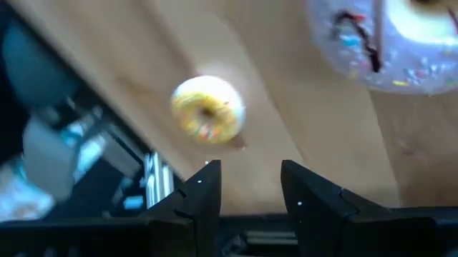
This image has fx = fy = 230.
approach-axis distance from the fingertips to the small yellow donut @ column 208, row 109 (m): 0.065
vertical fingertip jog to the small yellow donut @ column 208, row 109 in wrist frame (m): 0.011 up
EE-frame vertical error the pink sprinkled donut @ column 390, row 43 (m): 0.056 up
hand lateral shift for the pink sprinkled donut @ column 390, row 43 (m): 0.048 right
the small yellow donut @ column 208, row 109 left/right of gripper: left
